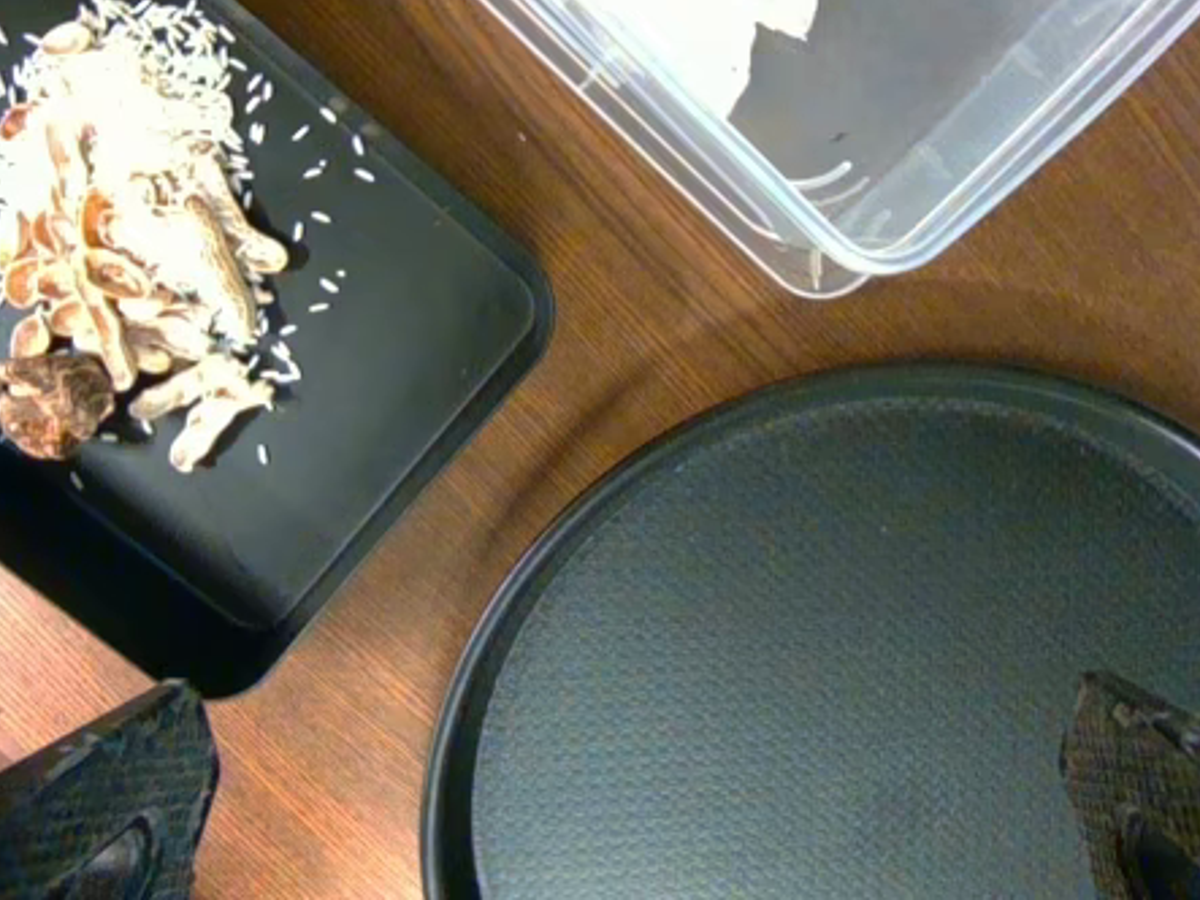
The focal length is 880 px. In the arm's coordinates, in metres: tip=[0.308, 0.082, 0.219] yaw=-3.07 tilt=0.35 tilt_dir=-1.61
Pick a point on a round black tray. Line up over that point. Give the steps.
Round black tray: at (797, 627)
Going straight down, the gripper lands at: (620, 439)
Error right in the image ≈ 0.067 m
Error up in the image ≈ -0.071 m
Image right, in the arm's axes = (cos(yaw), sin(yaw)) = (cos(-3.07), sin(-3.07)) = (-0.997, -0.072)
Image up, in the arm's axes = (-sin(yaw), cos(yaw)) = (0.072, -0.997)
Move = error right × image right + error up × image up = 0.067 × (-0.997, -0.072) + (-0.071) × (0.072, -0.997) = (-0.072, 0.066) m
Target = tip + move = (0.308, 0.082) + (-0.072, 0.066) = (0.236, 0.148) m
Length of the move = √((-0.072)² + 0.066²) = 0.098 m
Lined up before moving (within 0.02 m)? 0.098 ≥ 0.02, so no
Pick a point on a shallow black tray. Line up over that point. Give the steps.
Shallow black tray: at (196, 562)
Going straight down, the gripper lands at: (620, 439)
Error right in the image ≈ -0.156 m
Error up in the image ≈ -0.047 m
Image right, in the arm's axes = (cos(yaw), sin(yaw)) = (cos(-3.07), sin(-3.07)) = (-0.997, -0.072)
Image up, in the arm's axes = (-sin(yaw), cos(yaw)) = (0.072, -0.997)
Move = error right × image right + error up × image up = -0.156 × (-0.997, -0.072) + (-0.047) × (0.072, -0.997) = (0.152, 0.058) m
Target = tip + move = (0.308, 0.082) + (0.152, 0.058) = (0.460, 0.140) m
Length of the move = √(0.152² + 0.058²) = 0.163 m
Lined up before moving (within 0.02 m)? 0.163 ≥ 0.02, so no
